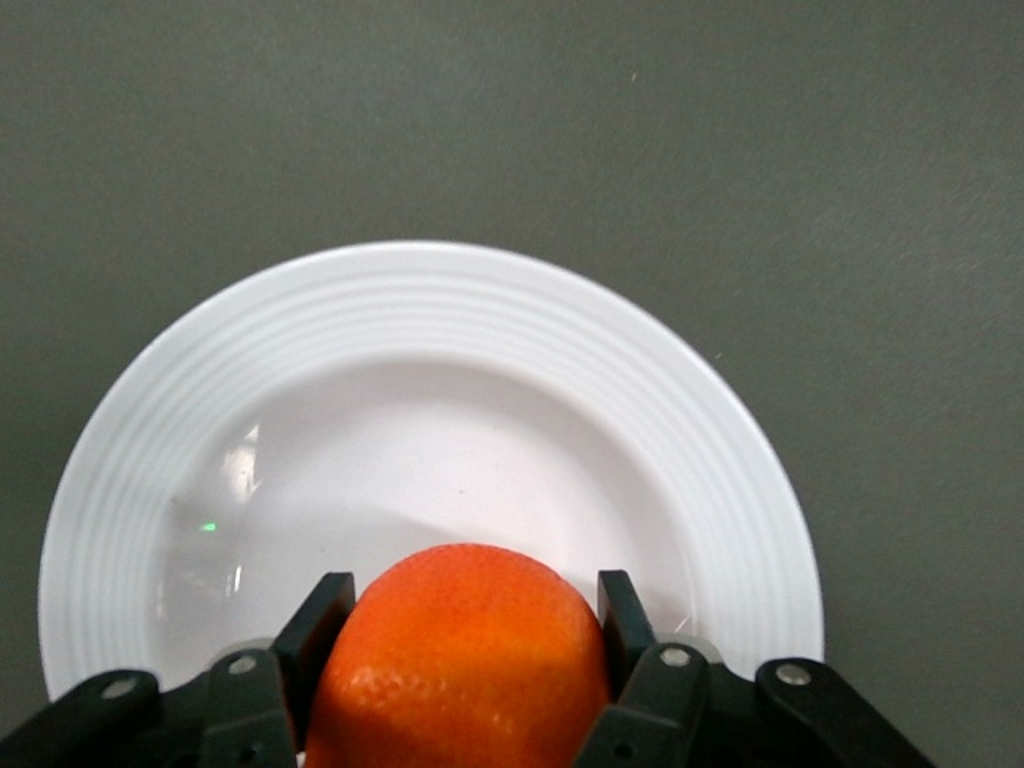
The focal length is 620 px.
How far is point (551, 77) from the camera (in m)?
0.189
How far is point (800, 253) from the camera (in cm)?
18.8
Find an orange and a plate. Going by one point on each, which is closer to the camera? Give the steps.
Orange: at (468, 660), depth ~ 11.1 cm
Plate: at (372, 404), depth ~ 18.7 cm
Compare the depths: 11.1 < 18.7
Answer: orange
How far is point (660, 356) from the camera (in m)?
0.161
